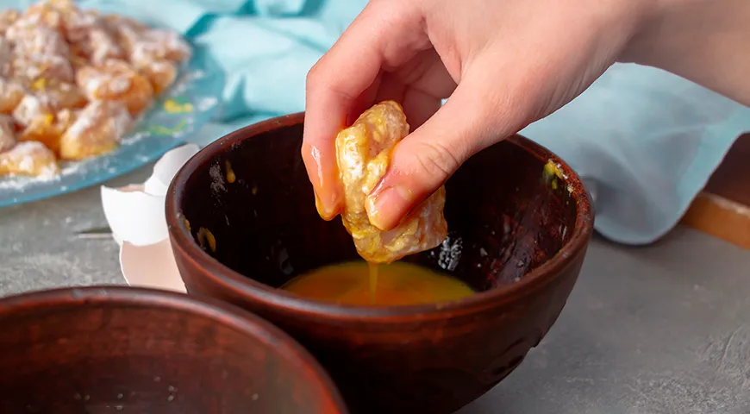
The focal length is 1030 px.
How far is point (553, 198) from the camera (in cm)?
43.3
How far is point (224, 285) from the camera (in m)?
0.35
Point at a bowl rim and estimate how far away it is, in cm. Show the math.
Pixel: (369, 312)
Edge pixels: (169, 233), (583, 254)
Apparent size = sqrt((583 - 169)**2 + (254 - 233)**2) = 415 px
Physical size ~ 14.3 cm
Depth = focal length * physical size / apparent size = 1030 * 14.3 / 415 = 35.5 cm
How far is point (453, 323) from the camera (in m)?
0.34
